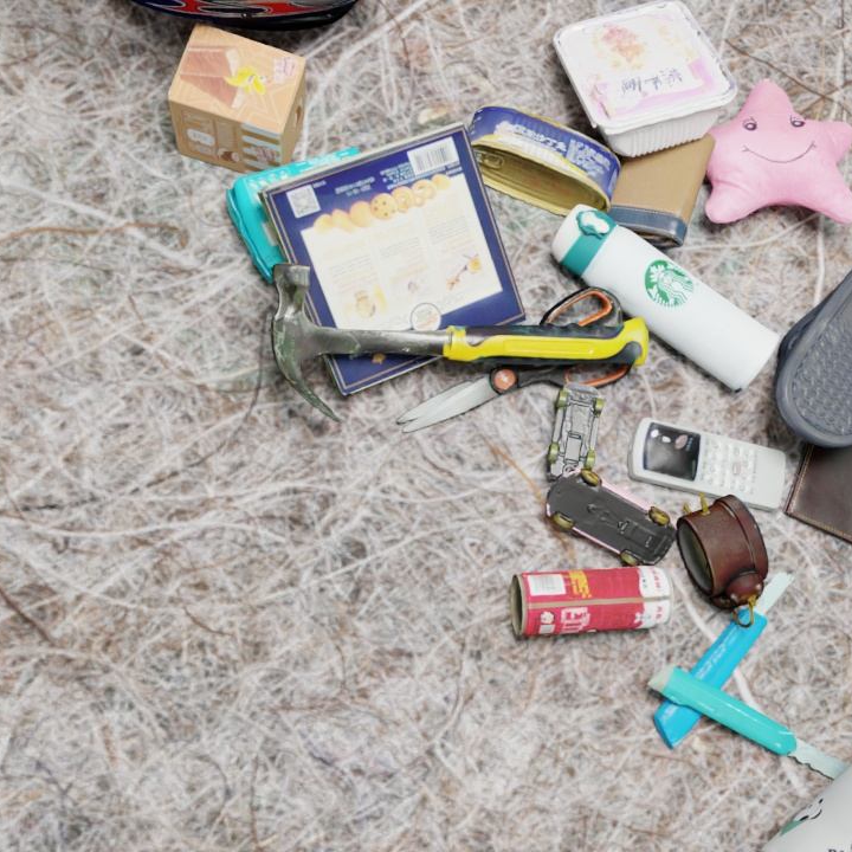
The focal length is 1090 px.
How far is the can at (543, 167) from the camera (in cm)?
100.8
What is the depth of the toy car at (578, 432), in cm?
97.0
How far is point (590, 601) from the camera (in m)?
0.902
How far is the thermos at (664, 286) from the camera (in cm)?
100.6
